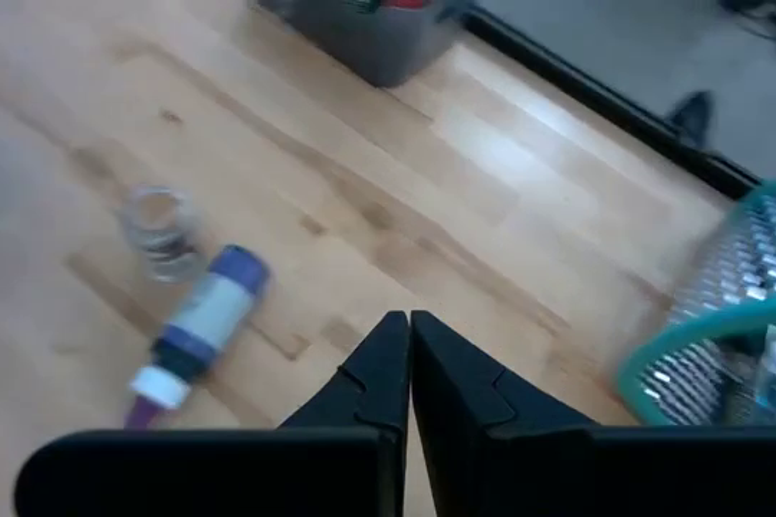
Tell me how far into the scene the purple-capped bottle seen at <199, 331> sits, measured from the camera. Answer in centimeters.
25.5 cm
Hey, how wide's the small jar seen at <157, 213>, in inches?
1.4 in
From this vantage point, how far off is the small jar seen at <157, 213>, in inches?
10.0 in
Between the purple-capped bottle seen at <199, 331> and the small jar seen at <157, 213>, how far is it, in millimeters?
69 mm
